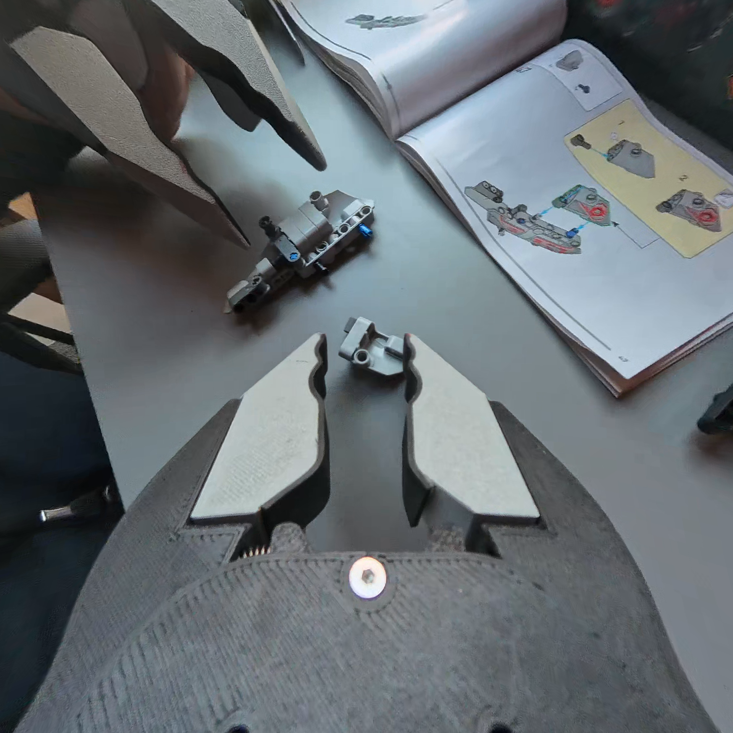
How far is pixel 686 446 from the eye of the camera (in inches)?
5.28

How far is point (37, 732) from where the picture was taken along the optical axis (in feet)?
0.126

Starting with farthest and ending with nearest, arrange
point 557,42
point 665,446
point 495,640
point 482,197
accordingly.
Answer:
point 557,42 > point 482,197 > point 665,446 > point 495,640

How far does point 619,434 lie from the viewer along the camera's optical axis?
0.456 ft

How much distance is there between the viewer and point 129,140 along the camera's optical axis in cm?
13.2

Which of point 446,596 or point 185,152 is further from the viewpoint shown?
point 185,152

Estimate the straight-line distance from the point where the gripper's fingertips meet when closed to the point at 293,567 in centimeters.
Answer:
11.3

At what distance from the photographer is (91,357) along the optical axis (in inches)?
7.36

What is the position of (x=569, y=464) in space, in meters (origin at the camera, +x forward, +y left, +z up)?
(0.138, -0.091, -0.044)

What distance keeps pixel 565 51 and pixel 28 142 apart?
34.8cm

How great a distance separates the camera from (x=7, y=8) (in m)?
0.114

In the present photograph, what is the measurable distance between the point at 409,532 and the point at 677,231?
0.668 feet

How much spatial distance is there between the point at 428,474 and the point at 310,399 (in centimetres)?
4.2

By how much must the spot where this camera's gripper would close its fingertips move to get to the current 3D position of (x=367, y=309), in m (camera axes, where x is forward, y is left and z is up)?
(0.019, -0.001, 0.018)

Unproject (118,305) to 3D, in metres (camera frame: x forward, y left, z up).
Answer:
(0.195, 0.157, 0.039)

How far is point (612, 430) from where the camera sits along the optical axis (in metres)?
0.140

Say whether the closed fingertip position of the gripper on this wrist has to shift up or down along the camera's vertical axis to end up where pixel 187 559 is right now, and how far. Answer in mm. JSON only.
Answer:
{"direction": "down", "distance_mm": 49}

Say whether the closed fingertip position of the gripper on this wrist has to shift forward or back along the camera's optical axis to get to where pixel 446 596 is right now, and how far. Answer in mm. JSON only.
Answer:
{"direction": "back", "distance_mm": 105}

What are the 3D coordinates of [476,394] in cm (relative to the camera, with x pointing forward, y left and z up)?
(9.7, -3.5, -0.9)

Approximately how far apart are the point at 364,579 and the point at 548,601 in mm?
29

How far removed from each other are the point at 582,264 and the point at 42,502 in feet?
1.066

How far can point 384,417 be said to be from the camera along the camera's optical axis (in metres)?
0.155

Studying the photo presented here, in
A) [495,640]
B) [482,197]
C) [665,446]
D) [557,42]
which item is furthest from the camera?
[557,42]

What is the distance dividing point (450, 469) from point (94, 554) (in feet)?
0.756

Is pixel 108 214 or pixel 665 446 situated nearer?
pixel 665 446

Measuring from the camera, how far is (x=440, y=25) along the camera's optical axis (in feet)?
0.614

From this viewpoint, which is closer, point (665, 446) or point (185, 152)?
point (665, 446)
